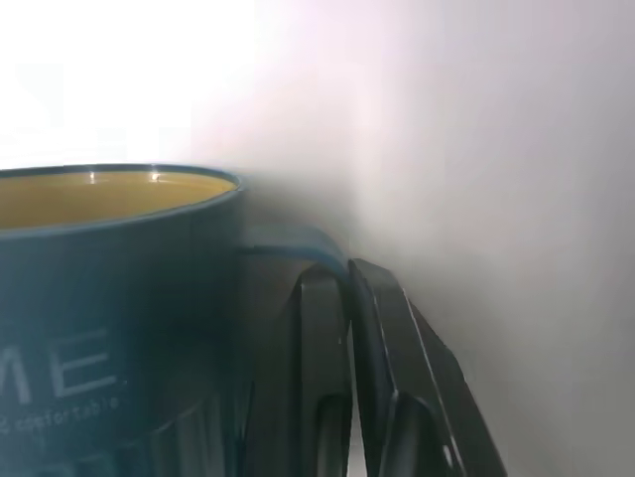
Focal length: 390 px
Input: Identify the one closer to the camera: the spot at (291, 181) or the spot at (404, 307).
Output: the spot at (404, 307)
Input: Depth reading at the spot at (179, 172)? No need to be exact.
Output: Its depth is about 4 inches.
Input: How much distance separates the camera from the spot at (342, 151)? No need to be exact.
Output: I'd estimate 4 inches.
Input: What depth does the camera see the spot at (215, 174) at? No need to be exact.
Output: I'd say 4 inches.
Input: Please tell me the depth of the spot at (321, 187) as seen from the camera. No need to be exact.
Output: Roughly 4 inches from the viewpoint.
